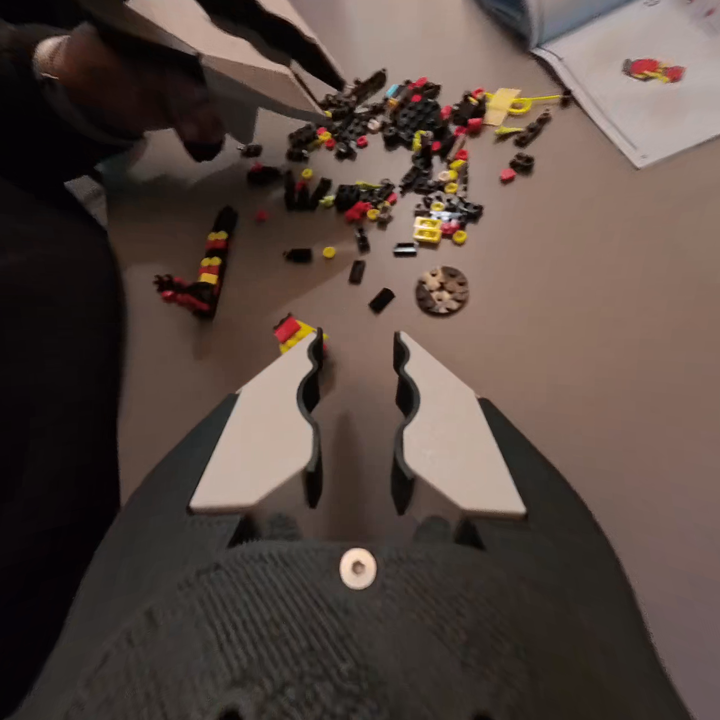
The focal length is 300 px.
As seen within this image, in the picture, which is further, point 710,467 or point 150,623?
point 710,467

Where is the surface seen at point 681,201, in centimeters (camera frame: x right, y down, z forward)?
(17.7, -8.7, 16.6)

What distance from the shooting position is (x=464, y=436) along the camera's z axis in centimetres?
7.9

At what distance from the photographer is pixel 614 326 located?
15.6 centimetres

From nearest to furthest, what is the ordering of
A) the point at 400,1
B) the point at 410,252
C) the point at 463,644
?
the point at 463,644, the point at 410,252, the point at 400,1

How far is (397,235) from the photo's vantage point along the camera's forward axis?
209 millimetres

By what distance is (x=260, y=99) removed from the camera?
0.547 feet

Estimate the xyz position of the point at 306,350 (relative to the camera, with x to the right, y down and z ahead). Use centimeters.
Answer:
(-2.0, -0.4, 11.5)

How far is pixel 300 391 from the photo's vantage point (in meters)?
0.09

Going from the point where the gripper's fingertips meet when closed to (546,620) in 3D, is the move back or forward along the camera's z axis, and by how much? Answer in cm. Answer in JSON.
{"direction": "back", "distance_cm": 10.8}

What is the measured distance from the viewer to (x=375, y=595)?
4.7 centimetres

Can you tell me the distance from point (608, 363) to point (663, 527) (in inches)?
2.87

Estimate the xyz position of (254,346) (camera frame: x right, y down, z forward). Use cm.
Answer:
(-7.4, -1.0, 21.2)

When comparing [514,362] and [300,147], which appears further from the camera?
[300,147]

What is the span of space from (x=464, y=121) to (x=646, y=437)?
0.23 metres

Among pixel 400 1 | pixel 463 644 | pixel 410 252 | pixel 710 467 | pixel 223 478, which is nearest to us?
pixel 463 644

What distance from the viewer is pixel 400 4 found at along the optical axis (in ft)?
0.94

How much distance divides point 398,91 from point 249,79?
0.14 m

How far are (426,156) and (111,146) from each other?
10.72 inches

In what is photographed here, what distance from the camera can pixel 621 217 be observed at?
172mm

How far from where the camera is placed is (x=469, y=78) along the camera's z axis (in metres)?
0.23

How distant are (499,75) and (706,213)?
0.563 feet

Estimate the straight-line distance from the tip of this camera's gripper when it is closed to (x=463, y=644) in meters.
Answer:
0.12

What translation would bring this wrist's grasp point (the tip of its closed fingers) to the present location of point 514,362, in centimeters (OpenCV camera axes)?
(8.4, 1.6, 1.1)

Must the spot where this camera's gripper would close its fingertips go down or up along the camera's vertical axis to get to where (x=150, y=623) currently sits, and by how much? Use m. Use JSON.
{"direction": "down", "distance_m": 0.053}

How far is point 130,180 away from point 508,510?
1.415ft

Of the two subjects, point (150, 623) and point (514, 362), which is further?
point (514, 362)
